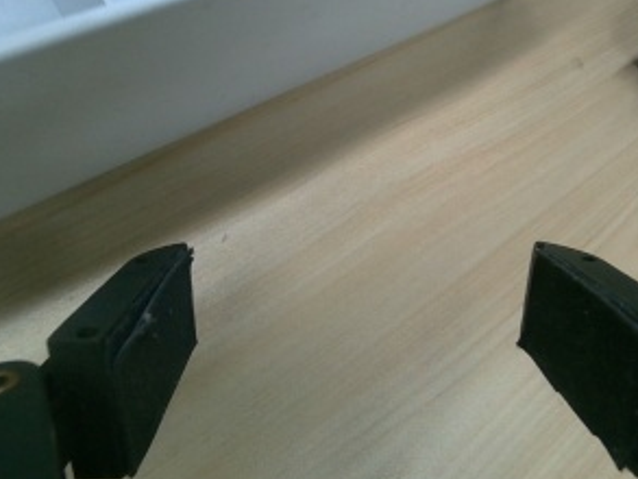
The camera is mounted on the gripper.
Please compute the straight-line distance between pixel (129, 203) and the box at (70, 101). (in mm) -> 60 millimeters.
Please compute the straight-line distance between pixel (212, 90) and pixel (59, 123). (in mm) -> 38 millimeters.
Please compute the straight-line distance between pixel (140, 369) and pixel (212, 68). (in mm) -> 62 millimeters.
Please compute the straight-line distance between pixel (497, 353) and pixel (314, 238). (in mm) -> 79 millimeters.
Camera-wise, pixel (129, 203) or the box at (70, 101), which is closer? -> The box at (70, 101).
